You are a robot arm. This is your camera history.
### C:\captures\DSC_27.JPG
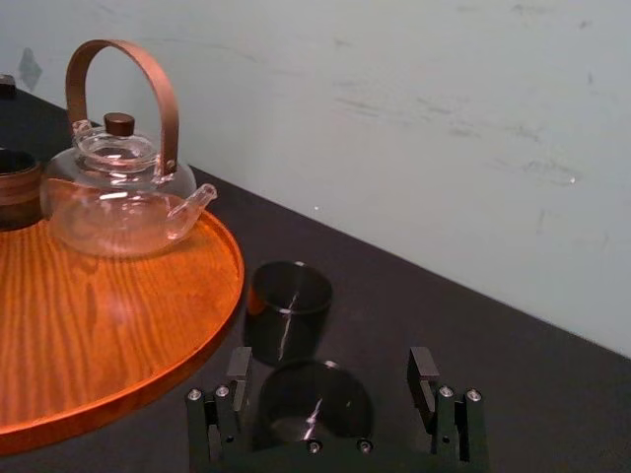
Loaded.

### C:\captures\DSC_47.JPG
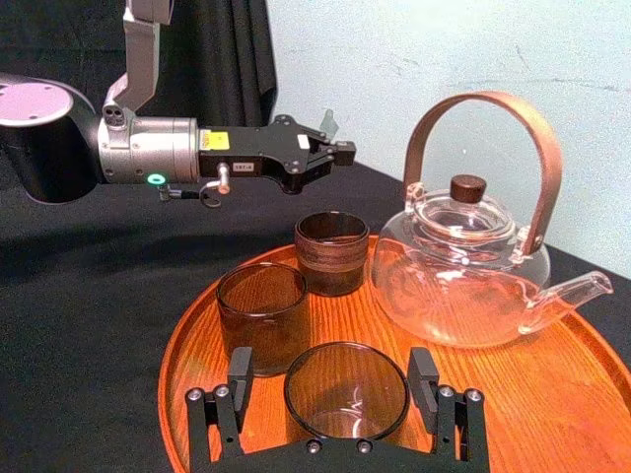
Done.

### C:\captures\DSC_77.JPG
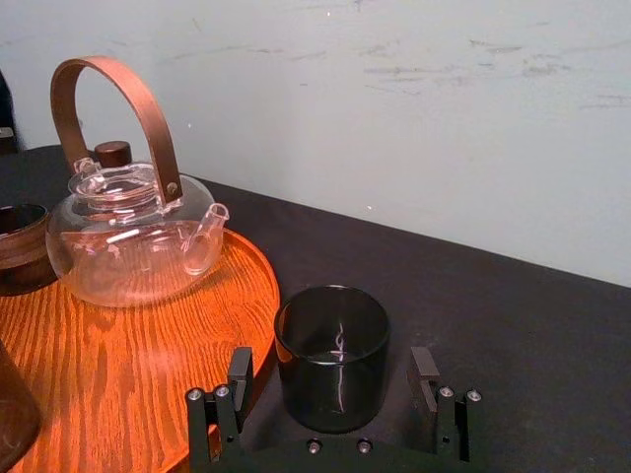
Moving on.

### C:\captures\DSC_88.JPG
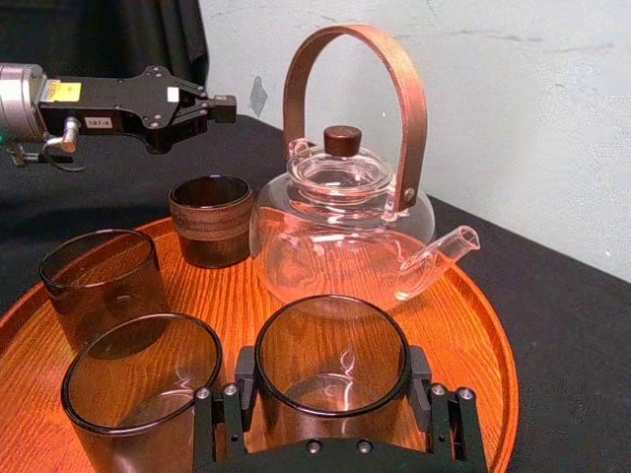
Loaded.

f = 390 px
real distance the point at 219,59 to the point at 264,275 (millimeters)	748
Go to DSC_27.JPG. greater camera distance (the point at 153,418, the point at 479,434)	point at 153,418
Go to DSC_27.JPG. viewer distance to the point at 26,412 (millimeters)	232
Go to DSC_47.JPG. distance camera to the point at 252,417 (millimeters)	256
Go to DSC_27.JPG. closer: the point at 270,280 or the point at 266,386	point at 266,386
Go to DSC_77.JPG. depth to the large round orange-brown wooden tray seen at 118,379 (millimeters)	259
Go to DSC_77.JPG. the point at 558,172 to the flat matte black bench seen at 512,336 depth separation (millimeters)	47
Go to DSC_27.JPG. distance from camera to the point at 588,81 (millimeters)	360
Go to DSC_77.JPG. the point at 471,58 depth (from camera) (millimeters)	330
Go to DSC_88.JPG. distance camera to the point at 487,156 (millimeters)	416
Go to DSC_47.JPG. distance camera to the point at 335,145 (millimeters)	377
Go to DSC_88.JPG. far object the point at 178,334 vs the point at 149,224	point at 149,224
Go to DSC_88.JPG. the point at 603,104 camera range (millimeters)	318
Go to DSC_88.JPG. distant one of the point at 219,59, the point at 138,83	point at 219,59
